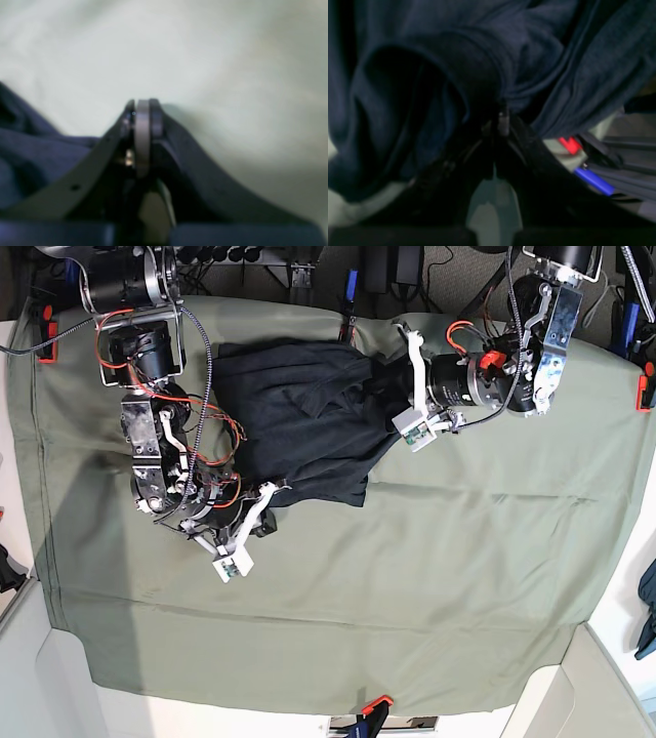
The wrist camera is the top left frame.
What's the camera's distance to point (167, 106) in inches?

Point (167, 106) has a depth from the camera of 4.9 inches.

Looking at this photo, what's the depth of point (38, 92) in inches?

From the lens, point (38, 92) is about 5.4 inches away.

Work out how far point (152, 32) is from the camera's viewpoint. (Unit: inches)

Relative to the camera, point (152, 32) sits at a depth of 5.2 inches.

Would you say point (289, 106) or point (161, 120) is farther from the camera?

Comparing point (289, 106) with point (161, 120), the object at greater depth is point (289, 106).

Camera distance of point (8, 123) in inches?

The depth of point (8, 123) is 5.1 inches.

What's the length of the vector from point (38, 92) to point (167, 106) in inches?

The Euclidean distance from point (38, 92) to point (167, 106) measures 4.0 inches.

